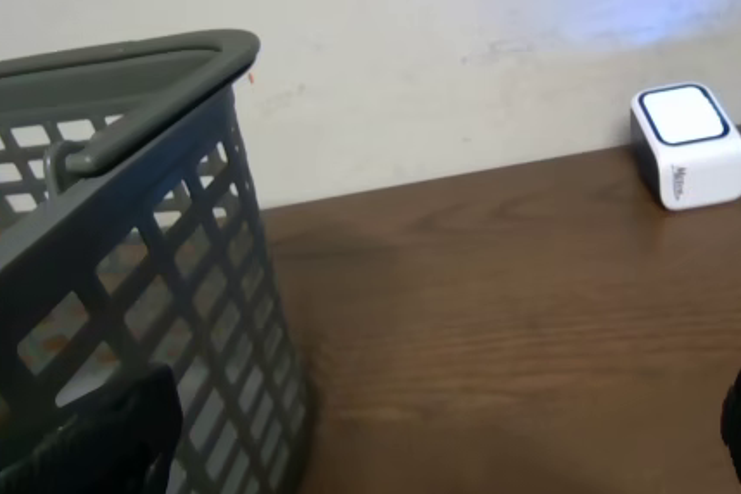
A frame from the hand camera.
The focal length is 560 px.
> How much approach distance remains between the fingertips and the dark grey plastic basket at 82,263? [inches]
3.2 inches in the pointing direction.
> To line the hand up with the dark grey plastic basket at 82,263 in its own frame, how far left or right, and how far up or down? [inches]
Move the gripper 4.6 inches left and 1.0 inches down.
